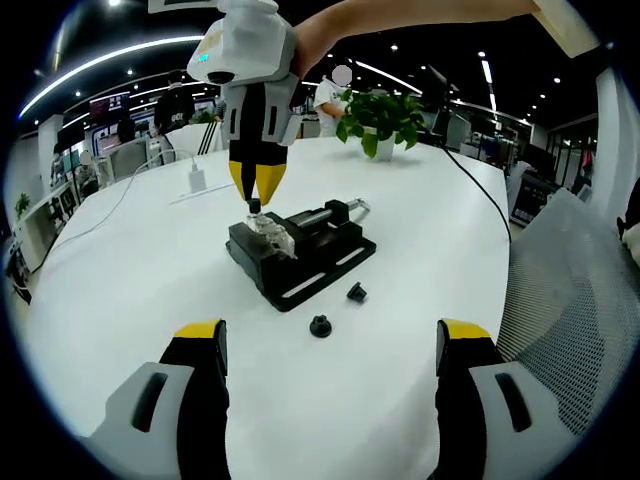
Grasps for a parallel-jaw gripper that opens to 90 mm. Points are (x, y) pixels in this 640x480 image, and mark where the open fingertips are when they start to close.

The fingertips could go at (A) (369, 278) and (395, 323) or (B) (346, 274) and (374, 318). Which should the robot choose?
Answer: B

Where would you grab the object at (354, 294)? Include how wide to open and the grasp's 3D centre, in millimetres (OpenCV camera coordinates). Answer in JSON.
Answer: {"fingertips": [[336, 293], [374, 300]], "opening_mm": 38, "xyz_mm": [26, 61, 196]}

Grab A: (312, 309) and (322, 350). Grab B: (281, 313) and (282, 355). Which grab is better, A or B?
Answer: A

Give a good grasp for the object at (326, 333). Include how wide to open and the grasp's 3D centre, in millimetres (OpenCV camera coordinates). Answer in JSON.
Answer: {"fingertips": [[286, 332], [353, 320]], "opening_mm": 59, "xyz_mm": [-6, 79, 166]}

